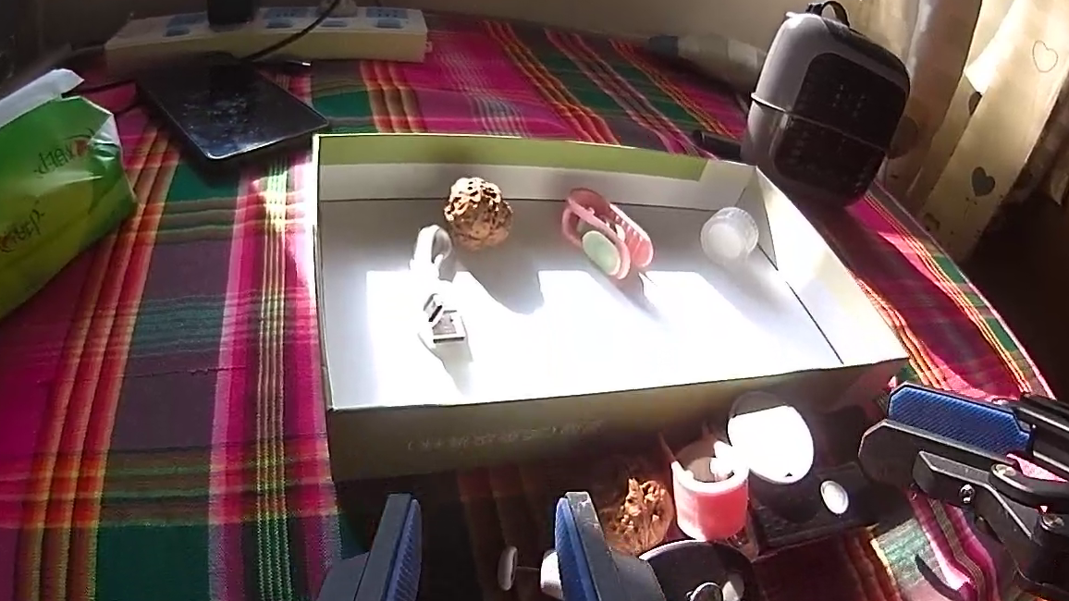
Which way does the power strip slide in the picture if it's pulled toward the pink cup, left or right?
right

For the pink cup and the power strip to be equally far from the camera by moving only the power strip, should the power strip go toward the camera or away from the camera?
toward the camera

Would cropping away the left half of the photo leave the power strip in it?
no

Which way must the camera pan, right or left, for the small black box near (826, 500) to leave the frame without ever passing the middle?
left

Looking at the front of a transparency of this image, is the white round lid on the left or right of the brown walnut?
right

Advising a photographer using on-camera flash on two matching objects: which risks being overexposed, the pink cup or the power strip?
the pink cup

